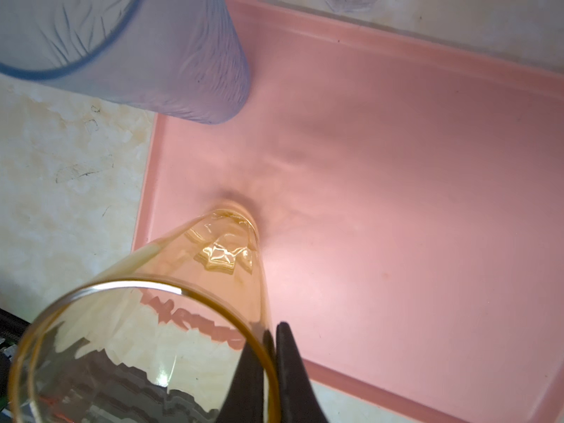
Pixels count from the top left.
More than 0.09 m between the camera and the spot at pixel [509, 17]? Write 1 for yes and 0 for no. 1
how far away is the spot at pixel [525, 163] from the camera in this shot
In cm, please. Roughly 18.4 cm.
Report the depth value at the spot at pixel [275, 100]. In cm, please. Roughly 19.3 cm.
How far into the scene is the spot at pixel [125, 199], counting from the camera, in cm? Roughly 22.3 cm.
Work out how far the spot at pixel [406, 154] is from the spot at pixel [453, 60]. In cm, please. Roughly 6.9 cm.
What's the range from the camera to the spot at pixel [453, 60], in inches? Roughly 6.9 in.
